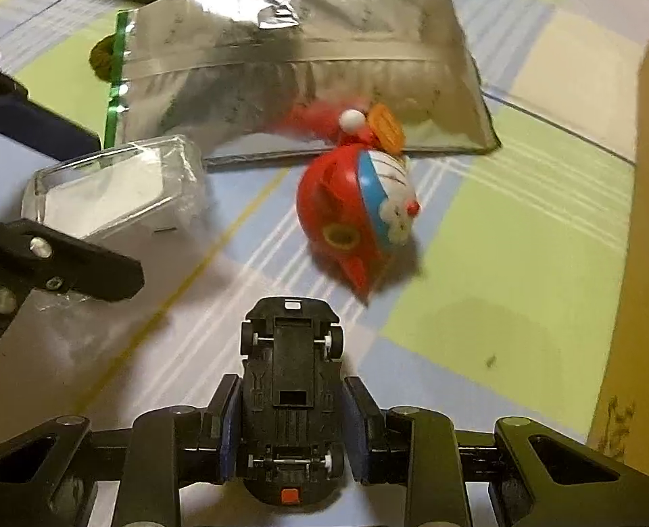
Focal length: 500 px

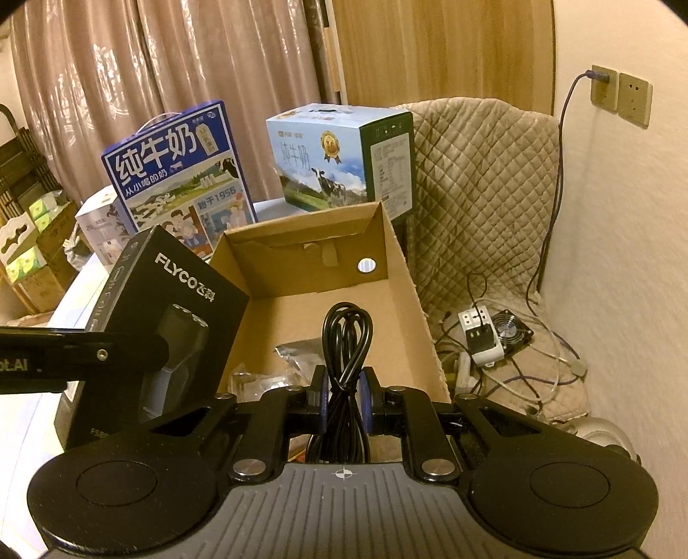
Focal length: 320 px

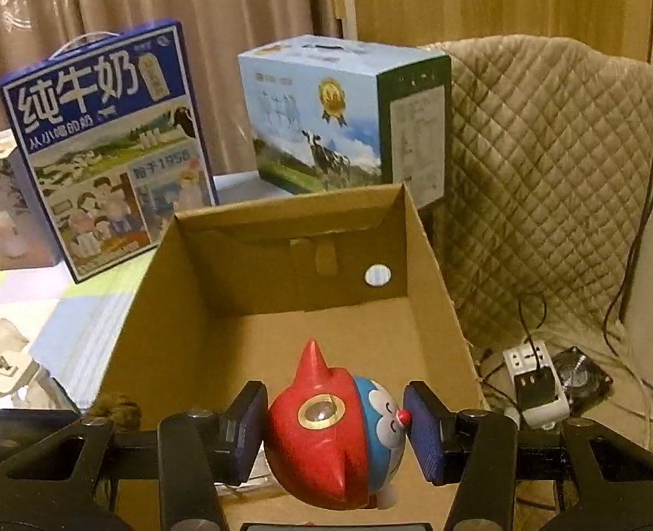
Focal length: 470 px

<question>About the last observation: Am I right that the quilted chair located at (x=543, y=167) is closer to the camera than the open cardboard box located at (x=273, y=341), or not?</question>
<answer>No</answer>
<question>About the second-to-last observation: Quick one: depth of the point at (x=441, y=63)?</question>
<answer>Approximately 51.9 cm</answer>
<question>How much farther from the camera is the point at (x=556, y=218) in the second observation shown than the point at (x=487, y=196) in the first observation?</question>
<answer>45.2 cm</answer>
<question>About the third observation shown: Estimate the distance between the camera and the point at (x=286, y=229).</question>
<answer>Approximately 43.2 cm</answer>
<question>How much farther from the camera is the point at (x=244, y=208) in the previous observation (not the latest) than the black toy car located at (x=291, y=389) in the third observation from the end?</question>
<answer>45.2 cm</answer>
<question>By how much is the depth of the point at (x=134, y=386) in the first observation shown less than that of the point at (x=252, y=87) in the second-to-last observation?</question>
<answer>104.0 cm</answer>
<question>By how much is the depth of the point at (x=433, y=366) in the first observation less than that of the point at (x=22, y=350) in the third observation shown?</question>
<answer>30.4 cm</answer>
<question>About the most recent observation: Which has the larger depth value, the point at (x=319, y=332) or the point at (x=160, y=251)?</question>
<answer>The point at (x=319, y=332)</answer>
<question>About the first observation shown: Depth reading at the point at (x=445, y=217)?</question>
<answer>Approximately 22.4 cm</answer>
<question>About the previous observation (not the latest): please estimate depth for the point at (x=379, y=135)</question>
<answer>Approximately 44.5 cm</answer>
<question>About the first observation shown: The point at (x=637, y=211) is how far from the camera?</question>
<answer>Approximately 22.1 cm</answer>
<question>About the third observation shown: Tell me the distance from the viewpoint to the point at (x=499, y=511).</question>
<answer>Approximately 6.0 cm</answer>
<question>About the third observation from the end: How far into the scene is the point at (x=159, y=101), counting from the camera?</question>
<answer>Approximately 21.5 cm</answer>
